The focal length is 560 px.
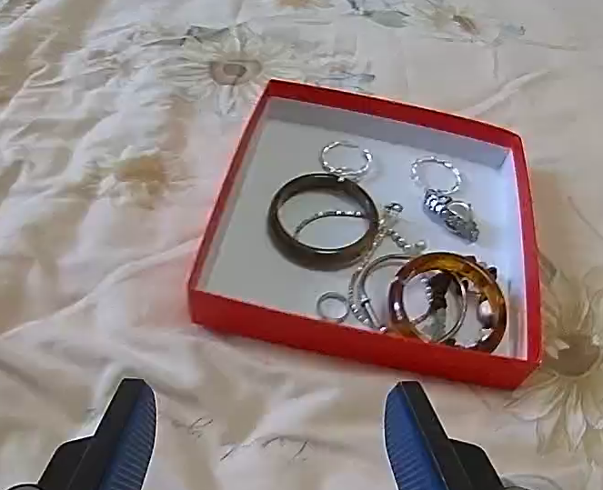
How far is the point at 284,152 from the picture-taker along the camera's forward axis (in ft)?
1.40

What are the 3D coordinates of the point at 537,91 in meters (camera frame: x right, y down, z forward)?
(0.234, -0.150, 0.504)

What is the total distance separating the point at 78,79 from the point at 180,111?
0.433 ft

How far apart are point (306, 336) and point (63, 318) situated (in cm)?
15.2

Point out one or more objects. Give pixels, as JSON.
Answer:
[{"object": "amber bangle", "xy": [448, 309]}, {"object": "dark bangle", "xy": [323, 221]}]

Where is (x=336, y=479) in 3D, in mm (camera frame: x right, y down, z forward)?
(19, 118, 265)

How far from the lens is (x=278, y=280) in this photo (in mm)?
354

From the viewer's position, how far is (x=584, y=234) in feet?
1.28

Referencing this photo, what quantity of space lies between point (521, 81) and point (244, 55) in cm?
27.8

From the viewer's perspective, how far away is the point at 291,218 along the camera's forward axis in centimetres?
38.7

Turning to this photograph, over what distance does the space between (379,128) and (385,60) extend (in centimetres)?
12.8

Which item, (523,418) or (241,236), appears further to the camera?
(241,236)

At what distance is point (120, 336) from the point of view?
0.32 metres

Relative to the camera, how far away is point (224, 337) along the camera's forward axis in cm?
32.1

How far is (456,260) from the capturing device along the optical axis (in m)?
0.35

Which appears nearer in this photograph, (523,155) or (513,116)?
(523,155)

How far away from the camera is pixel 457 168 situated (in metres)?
0.43

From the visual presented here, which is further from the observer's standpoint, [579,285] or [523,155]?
[523,155]
